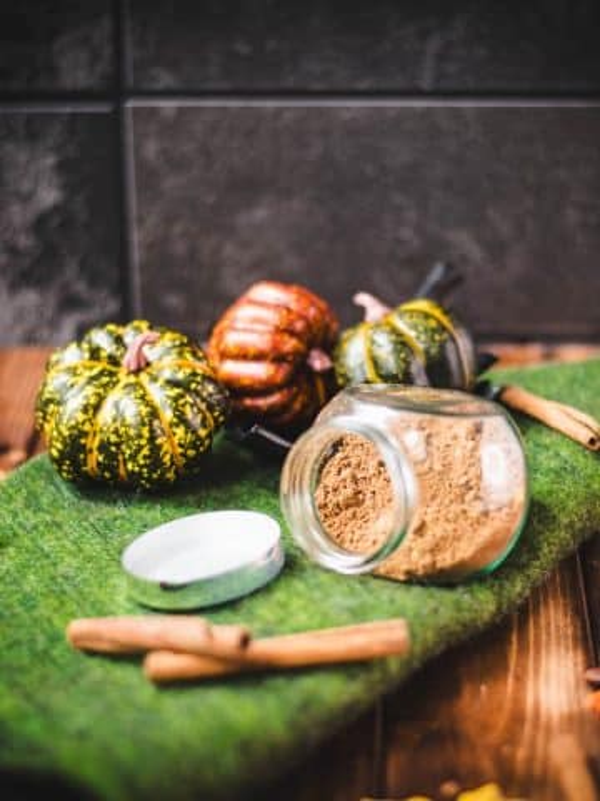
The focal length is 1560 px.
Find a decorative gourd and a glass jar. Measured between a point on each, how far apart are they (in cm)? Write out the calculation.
Decorative gourd: at (129, 406), depth ≈ 57.8 cm
Glass jar: at (407, 484), depth ≈ 49.5 cm
Gap in the image plane ≈ 10.0 cm
Depth gap = 57.8 − 49.5 = 8.3 cm
Distance = √(gap in the image plane² + depth gap²) = √(10.0² + 8.3²) = 13.0 cm
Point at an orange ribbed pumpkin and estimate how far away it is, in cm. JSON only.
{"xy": [275, 352], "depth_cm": 62.4}
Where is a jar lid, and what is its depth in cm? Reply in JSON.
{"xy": [204, 559], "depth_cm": 52.5}
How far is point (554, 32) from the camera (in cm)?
80.7
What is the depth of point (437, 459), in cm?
51.7
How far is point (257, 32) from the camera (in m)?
0.814
